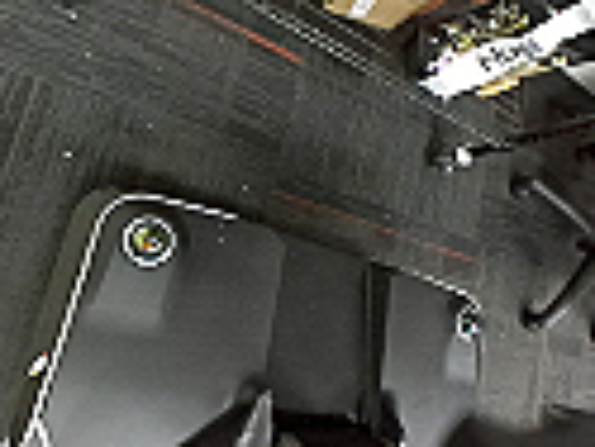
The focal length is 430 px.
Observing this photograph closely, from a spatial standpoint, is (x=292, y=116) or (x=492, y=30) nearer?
(x=492, y=30)

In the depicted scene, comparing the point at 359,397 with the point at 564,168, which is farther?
the point at 564,168

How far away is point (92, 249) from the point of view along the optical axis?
468 mm

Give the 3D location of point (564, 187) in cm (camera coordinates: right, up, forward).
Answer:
(91.9, 12.4, 141.7)

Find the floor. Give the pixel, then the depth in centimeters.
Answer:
[73, 97], 72.2 centimeters

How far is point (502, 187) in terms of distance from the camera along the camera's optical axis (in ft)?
4.135

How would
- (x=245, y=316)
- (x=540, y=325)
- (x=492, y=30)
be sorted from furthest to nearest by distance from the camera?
(x=540, y=325) > (x=492, y=30) > (x=245, y=316)

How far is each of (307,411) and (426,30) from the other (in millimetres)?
634

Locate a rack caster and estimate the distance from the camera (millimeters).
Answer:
[454, 154], 1061 millimeters

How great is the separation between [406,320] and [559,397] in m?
1.027

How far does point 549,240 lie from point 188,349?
128.9cm

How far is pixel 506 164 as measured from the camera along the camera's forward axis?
1284 millimetres

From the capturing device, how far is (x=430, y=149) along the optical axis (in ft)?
3.692

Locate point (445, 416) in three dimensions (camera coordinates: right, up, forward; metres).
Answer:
(0.240, -0.314, 0.670)

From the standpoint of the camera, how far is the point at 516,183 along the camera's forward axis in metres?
1.247

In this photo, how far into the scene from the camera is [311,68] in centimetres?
95.6

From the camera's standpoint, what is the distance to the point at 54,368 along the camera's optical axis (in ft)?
1.414

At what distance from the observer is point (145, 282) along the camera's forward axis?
0.487 metres

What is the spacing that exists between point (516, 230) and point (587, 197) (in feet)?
1.479
